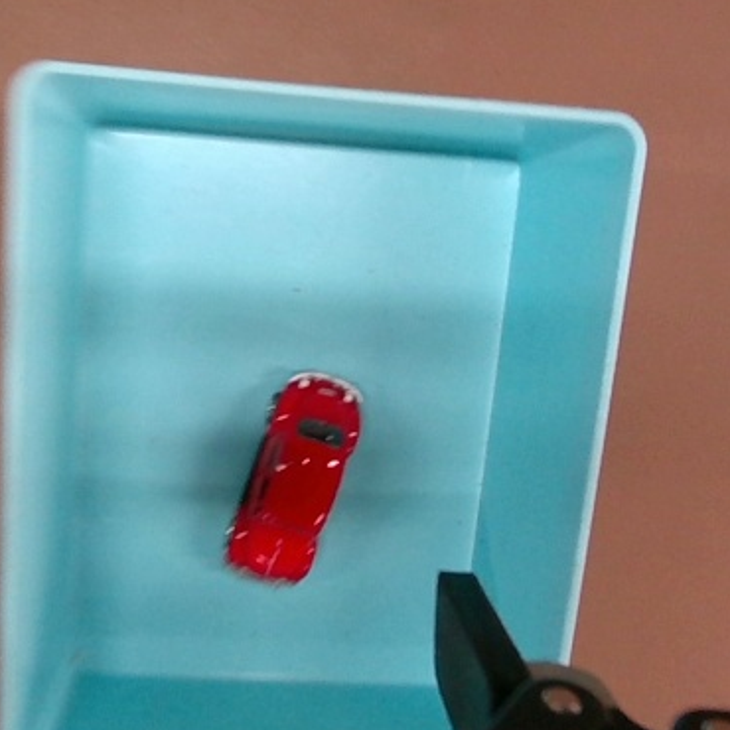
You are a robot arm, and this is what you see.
(1) Left/right offset of the red beetle toy at pixel (298, 478) with respect to the end effector?
[1] 0.026 m right [2] 0.026 m left
Solution: 1
(2) Advance the TCP 0.09 m along its approach direction: would it remain short of the red beetle toy at pixel (298, 478)?
[1] No [2] Yes
Solution: 2
(3) How far apart sideways are the gripper tips and the blue box at pixel (322, 105), and in what direction?
[1] 0.033 m left [2] 0.033 m right
Solution: 2
(4) How far forward along the tool axis does the blue box at pixel (322, 105) sit relative to the gripper's fingertips?
[1] 0.074 m [2] 0.153 m
Solution: 2
(5) Using the camera on the wrist, should the hand be nudged up or down to point right at the blue box at pixel (322, 105)?
[1] up [2] down
Solution: 1
